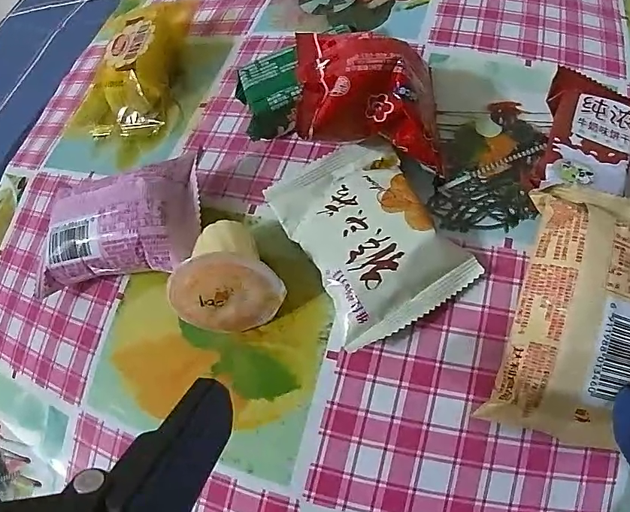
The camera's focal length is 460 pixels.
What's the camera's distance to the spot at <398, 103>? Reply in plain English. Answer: In this image, the depth of the spot at <398, 103> is roughly 18.6 centimeters.
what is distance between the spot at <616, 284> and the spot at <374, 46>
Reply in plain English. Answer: The segment joining the spot at <616, 284> and the spot at <374, 46> has a length of 14.0 centimeters.
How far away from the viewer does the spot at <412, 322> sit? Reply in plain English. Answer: By my estimate, the spot at <412, 322> is 18.7 centimeters from the camera.
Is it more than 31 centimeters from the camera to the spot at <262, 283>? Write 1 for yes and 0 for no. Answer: 0
